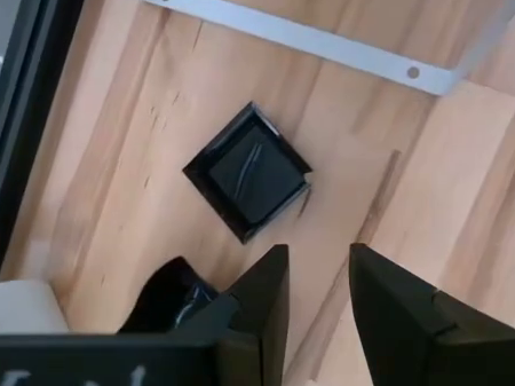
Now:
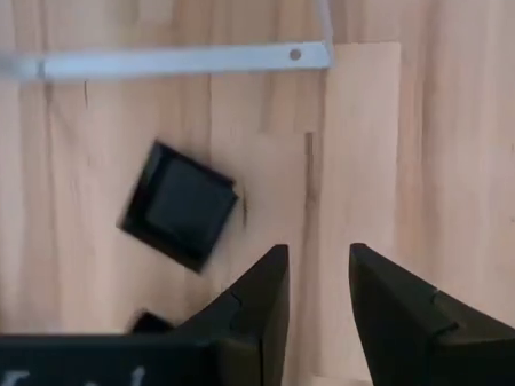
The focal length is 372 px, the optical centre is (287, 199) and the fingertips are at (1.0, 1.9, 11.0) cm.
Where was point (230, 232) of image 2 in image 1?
[285, 216]
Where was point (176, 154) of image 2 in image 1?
[262, 122]
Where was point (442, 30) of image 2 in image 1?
out of view
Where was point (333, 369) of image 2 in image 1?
[334, 383]
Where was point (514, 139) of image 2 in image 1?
out of view
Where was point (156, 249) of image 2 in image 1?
[209, 203]
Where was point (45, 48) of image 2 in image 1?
out of view
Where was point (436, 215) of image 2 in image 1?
[489, 274]
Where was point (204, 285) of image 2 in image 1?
[241, 255]
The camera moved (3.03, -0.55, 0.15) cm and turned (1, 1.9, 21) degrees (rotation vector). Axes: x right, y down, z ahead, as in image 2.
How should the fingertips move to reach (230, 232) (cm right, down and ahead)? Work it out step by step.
In image 1: (285, 216)
Lens distortion: small
Corrected for the turn = (285, 216) rotated by (-1, -1.9, -21) degrees = (280, 224)
Shift in x = 280 - 230 = 50 px
Pixels from centre = 280 - 287 = -7 px
Depth = (focal length * move right - pixels from centre * move ahead) / shift = (372 * 3.03 - (-7) * 0.15) / 50 = (1127.16 - (-1.05)) / 50 = 1128.21 / 50 = 22.6 cm
Right of the camera = (x - centre x) * depth / focal length = (230 - 287) * 22.6 / 372 = -3.5 cm
Down from the camera = (y - centre y) * depth / focal length = (232 - 199) * 22.6 / 372 = 2.0 cm
Offset = (right, down, depth) - fingertips = (-3.5, 2.0, 22.6) - (1.0, 1.9, 11.0) = (-4.5, 0.1, 11.6) cm
Between the fingers? no
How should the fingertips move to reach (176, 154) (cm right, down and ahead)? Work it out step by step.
In image 1: (262, 122)
Lens distortion: small
Corrected for the turn = (262, 122) rotated by (-1, -1.9, -21) degrees = (225, 145)
Shift in x = 225 - 176 = 49 px
Pixels from centre = 225 - 287 = -62 px
Depth = (focal length * move right - pixels from centre * move ahead) / shift = (372 * 3.03 - (-62) * 0.15) / 49 = (1127.16 - (-9.3)) / 49 = 1136.46 / 49 = 23.2 cm
Right of the camera = (x - centre x) * depth / focal length = (176 - 287) * 23.2 / 372 = -6.9 cm
Down from the camera = (y - centre y) * depth / focal length = (154 - 199) * 23.2 / 372 = -2.8 cm
Offset = (right, down, depth) - fingertips = (-6.9, -2.8, 23.2) - (1.0, 1.9, 11.0) = (-7.9, -4.7, 12.2) cm
Between the fingers? no
